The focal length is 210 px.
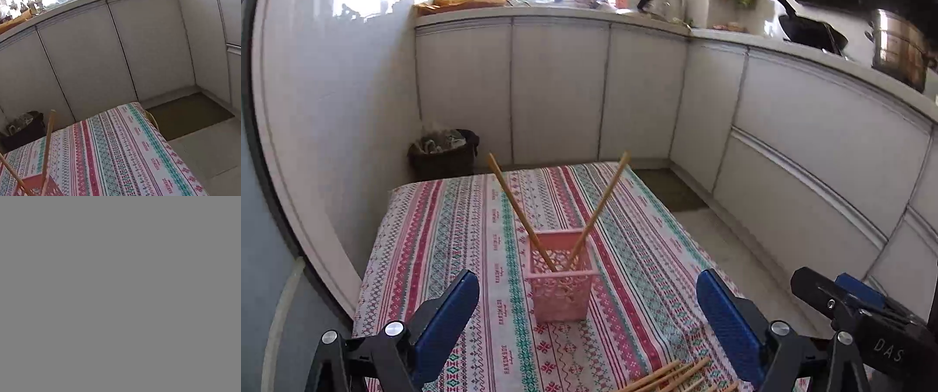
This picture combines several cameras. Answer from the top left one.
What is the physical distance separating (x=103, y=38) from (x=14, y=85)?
1.842 ft

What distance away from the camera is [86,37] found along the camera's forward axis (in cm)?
108.2

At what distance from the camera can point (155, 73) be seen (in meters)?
1.22

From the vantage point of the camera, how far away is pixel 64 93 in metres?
1.16

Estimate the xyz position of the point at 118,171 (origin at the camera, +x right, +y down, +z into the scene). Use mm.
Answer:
(-4, 156, 417)

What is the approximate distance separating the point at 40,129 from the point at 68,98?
258 millimetres

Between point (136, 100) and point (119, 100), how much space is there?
105mm

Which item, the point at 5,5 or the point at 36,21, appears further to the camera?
the point at 5,5

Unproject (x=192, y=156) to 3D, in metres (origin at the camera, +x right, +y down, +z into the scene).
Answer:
(0.313, 0.240, 0.820)

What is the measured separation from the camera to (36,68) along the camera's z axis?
3.545 feet

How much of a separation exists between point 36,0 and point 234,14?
143.1cm

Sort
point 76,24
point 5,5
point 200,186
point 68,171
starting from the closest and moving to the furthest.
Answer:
point 200,186 < point 68,171 < point 76,24 < point 5,5

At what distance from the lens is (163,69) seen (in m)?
1.22

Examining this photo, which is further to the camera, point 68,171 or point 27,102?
point 27,102

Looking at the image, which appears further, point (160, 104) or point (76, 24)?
point (160, 104)

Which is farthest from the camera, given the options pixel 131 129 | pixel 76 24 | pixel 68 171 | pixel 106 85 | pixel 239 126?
pixel 106 85

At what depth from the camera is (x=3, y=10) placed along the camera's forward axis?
1.36 m

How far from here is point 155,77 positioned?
48.45 inches

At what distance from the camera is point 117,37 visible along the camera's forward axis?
1112mm

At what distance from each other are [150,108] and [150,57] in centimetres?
32.4

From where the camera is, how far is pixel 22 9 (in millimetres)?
1431

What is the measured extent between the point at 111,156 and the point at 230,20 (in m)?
0.72

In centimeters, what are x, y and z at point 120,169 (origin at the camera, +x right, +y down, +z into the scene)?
(0.1, 15.2, 42.2)
